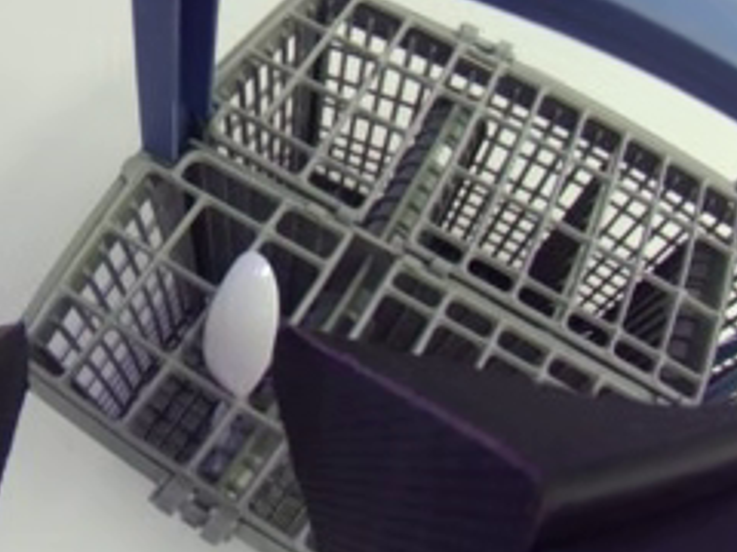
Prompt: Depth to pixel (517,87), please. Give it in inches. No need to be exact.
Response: 8 inches

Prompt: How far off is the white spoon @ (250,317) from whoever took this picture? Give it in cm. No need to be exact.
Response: 14 centimeters

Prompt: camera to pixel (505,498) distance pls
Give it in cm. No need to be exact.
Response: 5 centimeters

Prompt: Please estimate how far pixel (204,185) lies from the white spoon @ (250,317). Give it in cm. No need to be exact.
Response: 5 centimeters

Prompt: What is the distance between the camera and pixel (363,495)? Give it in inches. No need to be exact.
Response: 3 inches

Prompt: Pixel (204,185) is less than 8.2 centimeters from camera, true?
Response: no

